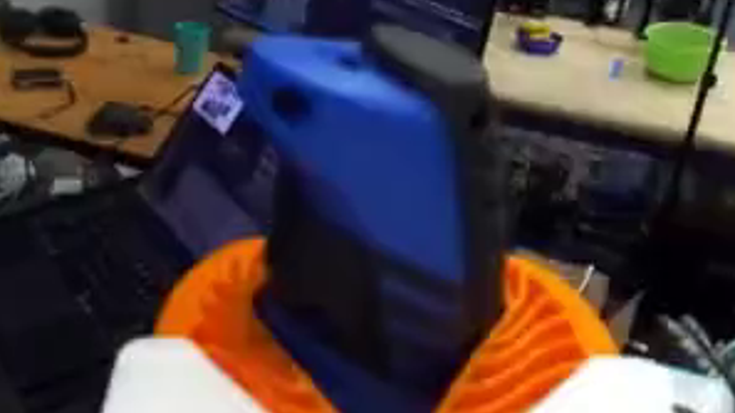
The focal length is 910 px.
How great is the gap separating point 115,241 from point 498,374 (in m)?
1.048

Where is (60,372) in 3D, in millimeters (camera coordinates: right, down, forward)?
(-324, 175, 955)

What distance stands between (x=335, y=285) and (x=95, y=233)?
106.3 centimetres

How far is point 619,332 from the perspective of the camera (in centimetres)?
120.7

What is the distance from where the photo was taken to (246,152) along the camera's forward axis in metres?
1.111

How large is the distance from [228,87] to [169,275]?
27.5 cm

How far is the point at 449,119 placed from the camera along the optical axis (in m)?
0.144

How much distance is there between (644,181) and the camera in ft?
11.022

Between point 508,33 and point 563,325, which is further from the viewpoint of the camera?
point 508,33

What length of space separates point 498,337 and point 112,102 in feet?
5.724

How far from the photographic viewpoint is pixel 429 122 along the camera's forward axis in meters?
0.143

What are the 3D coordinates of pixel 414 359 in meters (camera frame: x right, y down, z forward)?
(0.009, 0.028, 0.166)

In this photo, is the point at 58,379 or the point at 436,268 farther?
the point at 58,379

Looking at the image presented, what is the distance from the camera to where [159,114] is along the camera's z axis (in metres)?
1.881

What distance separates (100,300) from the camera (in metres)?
1.054

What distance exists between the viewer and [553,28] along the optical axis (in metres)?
3.018

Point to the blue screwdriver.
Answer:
(365, 186)

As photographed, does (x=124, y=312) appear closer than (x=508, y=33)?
Yes
